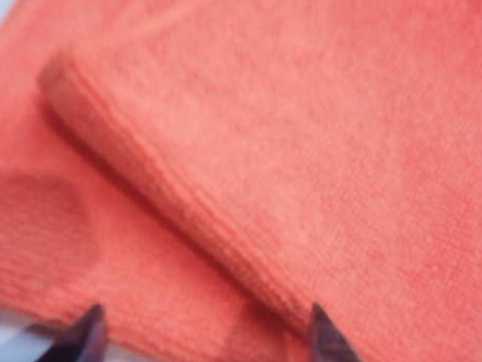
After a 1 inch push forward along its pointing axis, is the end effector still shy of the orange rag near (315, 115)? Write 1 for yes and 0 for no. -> 1
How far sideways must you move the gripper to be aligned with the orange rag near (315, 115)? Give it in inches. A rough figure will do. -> 1 right
